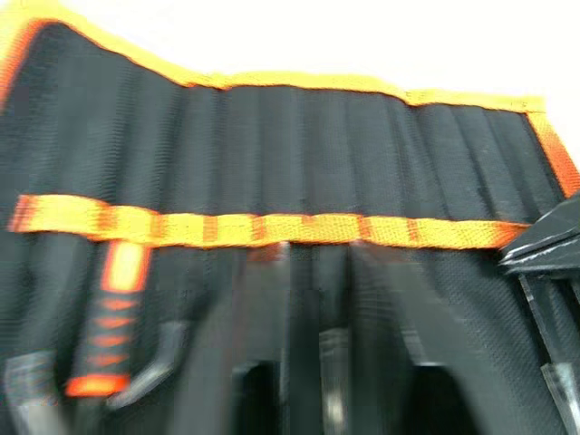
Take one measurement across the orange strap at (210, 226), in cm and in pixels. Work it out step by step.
True size ≈ 14.2 cm
Endpoints: (17, 215), (505, 244)
Apparent size = √((505 − 17)² + (244 − 215)²) = 489 px
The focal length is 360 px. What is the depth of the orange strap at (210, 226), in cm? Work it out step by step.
Distance = focal length × true size ÷ apparent size = 360 × 14.2 ÷ 489 = 10.5 cm
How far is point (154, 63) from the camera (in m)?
0.13
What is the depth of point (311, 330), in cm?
9.1
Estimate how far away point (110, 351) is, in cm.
8.3
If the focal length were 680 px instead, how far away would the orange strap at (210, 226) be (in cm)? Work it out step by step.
Distance = focal length × true size ÷ apparent size = 680 × 14.2 ÷ 489 = 19.7 cm
